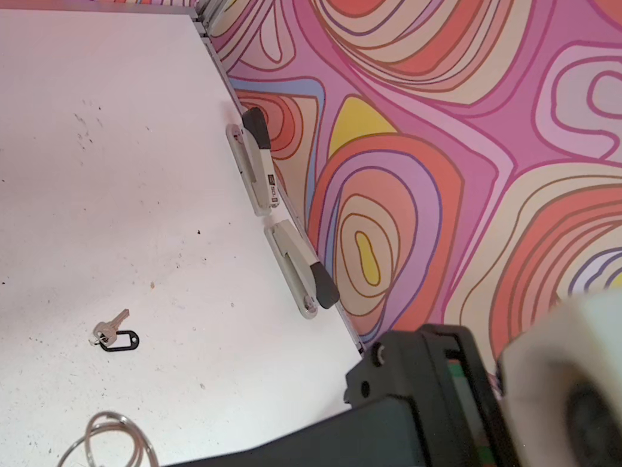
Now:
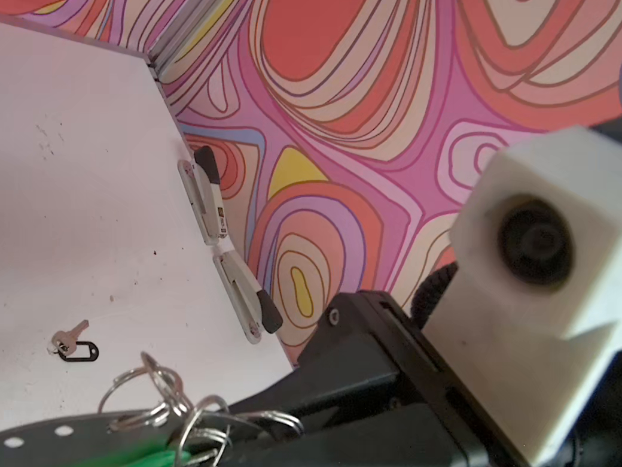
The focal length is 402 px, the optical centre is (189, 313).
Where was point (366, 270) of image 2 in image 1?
[442, 235]
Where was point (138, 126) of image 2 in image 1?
[182, 94]
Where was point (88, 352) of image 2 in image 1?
[128, 341]
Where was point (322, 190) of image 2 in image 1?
[390, 144]
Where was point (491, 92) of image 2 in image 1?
[617, 1]
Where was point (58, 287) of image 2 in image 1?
[99, 279]
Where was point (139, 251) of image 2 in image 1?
[182, 232]
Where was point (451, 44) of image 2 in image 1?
out of view
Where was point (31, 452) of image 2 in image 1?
moved
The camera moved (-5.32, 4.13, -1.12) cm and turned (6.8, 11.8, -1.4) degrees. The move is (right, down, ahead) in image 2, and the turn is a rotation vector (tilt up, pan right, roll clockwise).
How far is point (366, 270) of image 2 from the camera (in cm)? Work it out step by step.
Same point in image 1: (442, 235)
Lens distortion: small
Without the rotation = (442, 235) rotated by (-6.8, -11.8, 1.4) degrees = (337, 293)
Parallax in x = 337 - 366 = -29 px
Pixels from centre = 337 - 189 = 148 px
Depth = (focal length * move right - pixels from centre * move ahead) / parallax = (402 * (-5.32) - 148 * (-1.12)) / (-29) = (-2138.64 - (-165.76)) / (-29) = -1972.88 / (-29) = 68.0 cm
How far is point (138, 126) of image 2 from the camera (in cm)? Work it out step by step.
Same point in image 1: (182, 94)
Lens distortion: small, but non-square pixels can throw off triangulation
Depth by eye: about 67.4 cm
